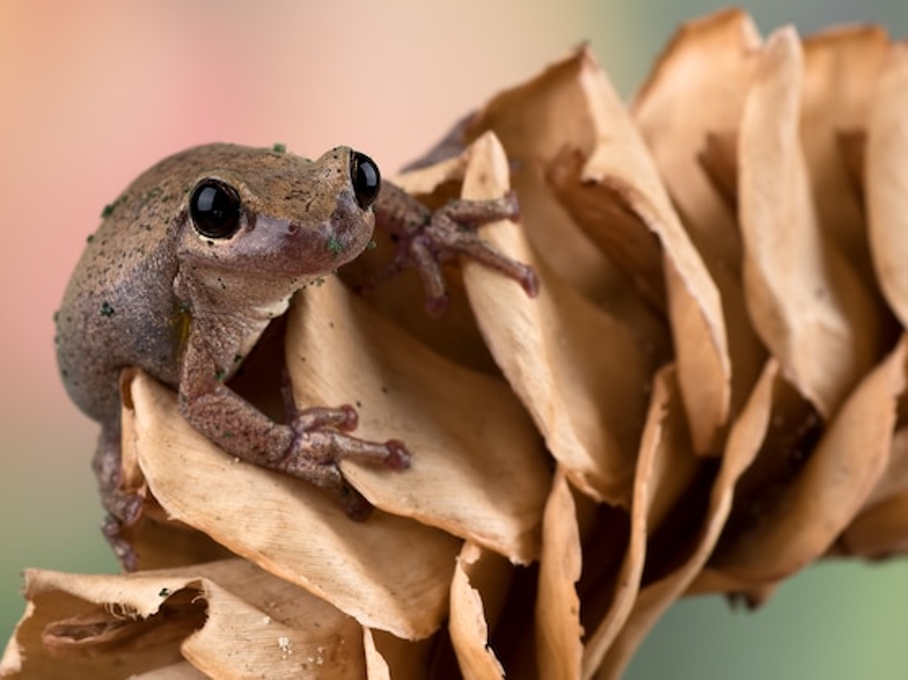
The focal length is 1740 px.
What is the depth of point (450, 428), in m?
0.12
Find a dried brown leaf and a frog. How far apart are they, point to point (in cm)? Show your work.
Dried brown leaf: pixel (646, 243), depth: about 13.0 cm
Frog: pixel (229, 294), depth: about 13.0 cm
Offset across the image: about 3.1 cm
Depth offset = 13.0 - 13.0 = 0.0 cm
Straight-line distance = sqrt(offset across the image^2 + depth offset^2) = sqrt(3.1^2 + 0.0^2) = 3.1 cm
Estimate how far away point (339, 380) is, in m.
0.12
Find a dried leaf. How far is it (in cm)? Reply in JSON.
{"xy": [696, 141], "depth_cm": 14.4}
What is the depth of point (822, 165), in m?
0.14
